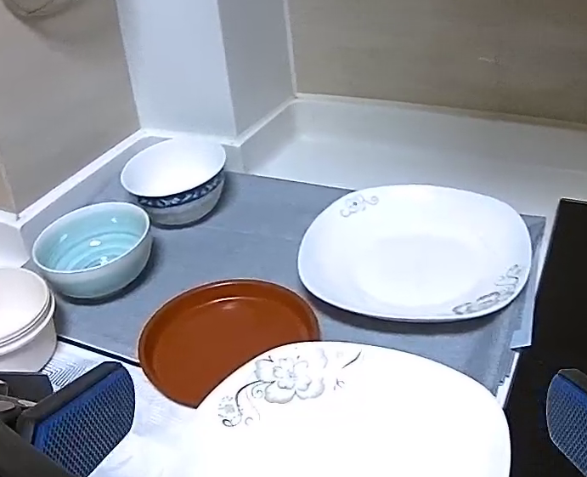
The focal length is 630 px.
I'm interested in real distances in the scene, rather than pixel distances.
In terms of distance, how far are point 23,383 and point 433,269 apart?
43.6 centimetres

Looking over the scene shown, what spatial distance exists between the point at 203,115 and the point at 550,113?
1.401 feet

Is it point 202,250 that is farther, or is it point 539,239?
point 202,250

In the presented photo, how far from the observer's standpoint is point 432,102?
2.570 feet

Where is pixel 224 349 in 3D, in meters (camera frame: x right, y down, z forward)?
(-0.059, 0.095, 0.534)

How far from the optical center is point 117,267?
583 mm

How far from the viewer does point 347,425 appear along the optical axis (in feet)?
1.458

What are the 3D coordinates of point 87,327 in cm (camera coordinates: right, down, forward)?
(-19.7, 8.5, 58.1)

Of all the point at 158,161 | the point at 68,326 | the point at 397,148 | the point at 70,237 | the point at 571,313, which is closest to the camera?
the point at 571,313

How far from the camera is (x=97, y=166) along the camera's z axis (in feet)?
2.475

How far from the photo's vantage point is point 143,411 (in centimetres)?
48.7

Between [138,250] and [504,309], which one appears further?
[138,250]

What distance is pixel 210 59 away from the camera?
721 mm

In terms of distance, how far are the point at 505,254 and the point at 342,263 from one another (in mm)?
152

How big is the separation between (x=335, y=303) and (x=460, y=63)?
38.4 centimetres

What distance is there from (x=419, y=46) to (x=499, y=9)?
114mm

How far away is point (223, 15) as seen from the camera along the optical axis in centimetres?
69.4

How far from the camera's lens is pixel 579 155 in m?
0.705

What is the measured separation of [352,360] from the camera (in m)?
0.474

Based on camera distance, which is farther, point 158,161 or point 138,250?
point 158,161

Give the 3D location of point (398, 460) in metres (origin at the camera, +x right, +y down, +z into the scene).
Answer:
(0.070, 0.152, 0.411)

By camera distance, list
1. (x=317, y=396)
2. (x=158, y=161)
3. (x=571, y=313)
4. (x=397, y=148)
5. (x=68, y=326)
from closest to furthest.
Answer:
(x=317, y=396)
(x=571, y=313)
(x=68, y=326)
(x=158, y=161)
(x=397, y=148)

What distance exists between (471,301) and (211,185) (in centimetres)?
30.5
